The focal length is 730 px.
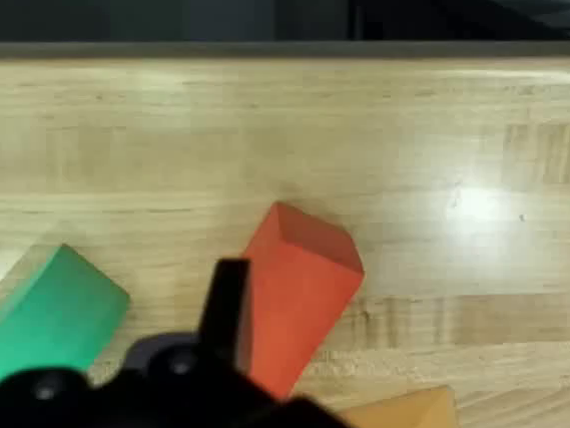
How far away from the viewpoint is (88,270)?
11.92 inches

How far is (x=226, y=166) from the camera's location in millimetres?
293

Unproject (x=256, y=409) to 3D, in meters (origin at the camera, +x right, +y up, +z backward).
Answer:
(-0.004, -0.026, -0.098)

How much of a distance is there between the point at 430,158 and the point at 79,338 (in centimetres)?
15.4

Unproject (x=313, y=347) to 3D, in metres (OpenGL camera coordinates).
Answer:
(0.011, -0.051, -0.280)

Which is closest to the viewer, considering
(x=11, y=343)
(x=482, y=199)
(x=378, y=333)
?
(x=11, y=343)

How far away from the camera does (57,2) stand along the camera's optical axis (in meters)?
1.262

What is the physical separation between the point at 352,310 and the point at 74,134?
13.7 centimetres

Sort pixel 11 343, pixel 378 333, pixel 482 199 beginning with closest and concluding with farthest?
1. pixel 11 343
2. pixel 482 199
3. pixel 378 333

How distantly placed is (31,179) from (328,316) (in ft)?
0.416

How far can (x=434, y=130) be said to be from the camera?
290 millimetres

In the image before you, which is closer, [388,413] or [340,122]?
[340,122]

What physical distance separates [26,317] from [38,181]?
0.053 meters

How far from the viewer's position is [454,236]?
0.310 meters

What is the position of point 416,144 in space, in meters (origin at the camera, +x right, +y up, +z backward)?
(0.053, 0.028, -0.293)

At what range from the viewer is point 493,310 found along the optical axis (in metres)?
0.326

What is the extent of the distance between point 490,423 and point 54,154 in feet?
0.772

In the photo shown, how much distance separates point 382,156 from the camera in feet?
0.966

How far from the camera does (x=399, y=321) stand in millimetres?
326

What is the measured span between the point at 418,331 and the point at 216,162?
11.9 cm

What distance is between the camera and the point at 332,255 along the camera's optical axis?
275mm

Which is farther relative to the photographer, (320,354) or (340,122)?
(320,354)

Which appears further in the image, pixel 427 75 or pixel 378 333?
pixel 378 333
